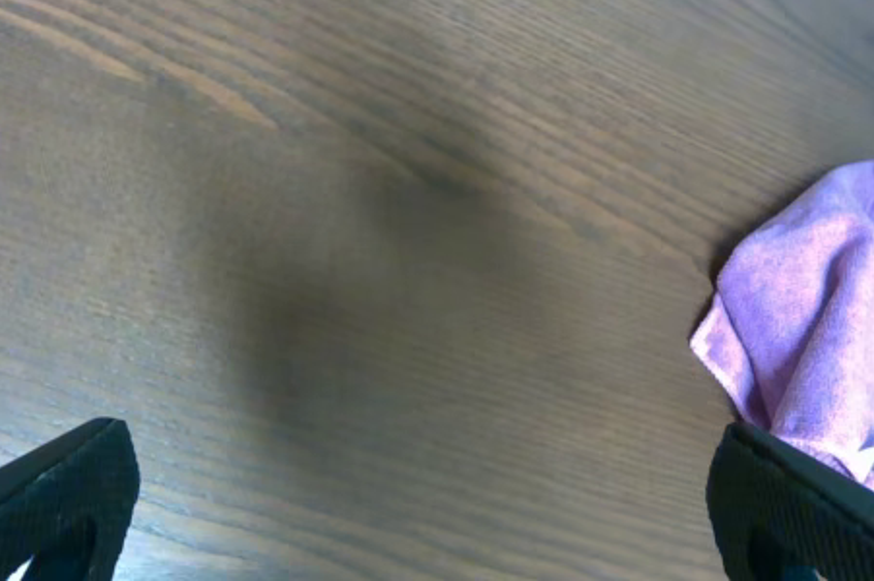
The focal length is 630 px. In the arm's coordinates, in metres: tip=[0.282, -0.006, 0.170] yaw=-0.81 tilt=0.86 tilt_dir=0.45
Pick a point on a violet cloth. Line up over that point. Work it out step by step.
Violet cloth: at (811, 337)
Spot straight below the gripper: (267, 456)
Error right in the image ≈ 0.267 m
Error up in the image ≈ 0.060 m
Image right, in the arm's axes = (cos(yaw), sin(yaw)) = (cos(-0.81), sin(-0.81)) = (0.689, -0.724)
Image up, in the arm's axes = (-sin(yaw), cos(yaw)) = (0.724, 0.689)
Move = error right × image right + error up × image up = 0.267 × (0.689, -0.724) + 0.060 × (0.724, 0.689) = (0.227, -0.152) m
Target = tip + move = (0.282, -0.006) + (0.227, -0.152) = (0.509, -0.158) m
Distance to move = √(0.227² + (-0.152)²) = 0.273 m
Lined up before moving (within 0.02 m)? 0.273 ≥ 0.02, so no
